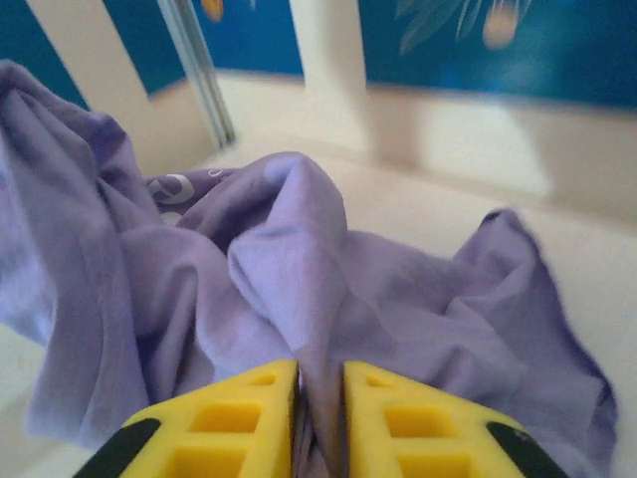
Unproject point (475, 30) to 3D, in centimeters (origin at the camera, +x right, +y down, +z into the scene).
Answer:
(18.5, -24.3, 45.2)

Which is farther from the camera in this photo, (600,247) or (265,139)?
(265,139)

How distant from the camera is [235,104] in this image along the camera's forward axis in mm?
829

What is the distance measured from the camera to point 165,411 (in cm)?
6.7

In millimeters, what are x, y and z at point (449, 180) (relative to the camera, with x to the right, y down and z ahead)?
(203, -89, 596)

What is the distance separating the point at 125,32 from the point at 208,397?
794mm

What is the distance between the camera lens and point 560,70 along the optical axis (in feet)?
1.385

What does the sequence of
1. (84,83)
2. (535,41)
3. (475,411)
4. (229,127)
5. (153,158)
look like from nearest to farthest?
1. (475,411)
2. (535,41)
3. (84,83)
4. (153,158)
5. (229,127)

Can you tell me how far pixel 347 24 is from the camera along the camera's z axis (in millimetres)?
550

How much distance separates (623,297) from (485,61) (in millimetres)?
302

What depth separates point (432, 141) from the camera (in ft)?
1.902

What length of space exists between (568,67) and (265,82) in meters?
0.496

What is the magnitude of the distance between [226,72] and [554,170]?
617 mm

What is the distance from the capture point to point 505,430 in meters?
0.062

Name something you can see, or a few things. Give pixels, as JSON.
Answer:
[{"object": "t-shirt", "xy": [298, 259]}]

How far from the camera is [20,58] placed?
1.912ft

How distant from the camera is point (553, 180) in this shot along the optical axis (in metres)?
0.499

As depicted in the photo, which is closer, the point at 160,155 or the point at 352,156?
the point at 352,156
